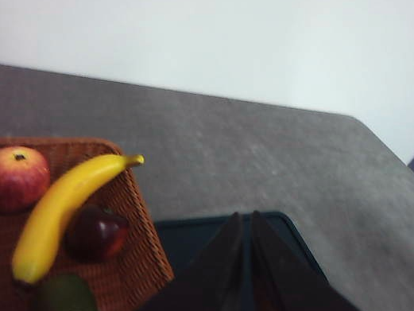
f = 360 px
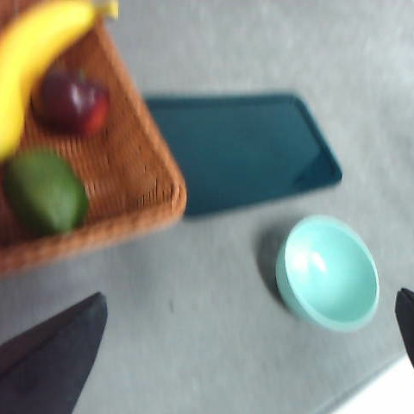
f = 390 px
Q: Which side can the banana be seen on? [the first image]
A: Left.
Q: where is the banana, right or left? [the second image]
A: Left.
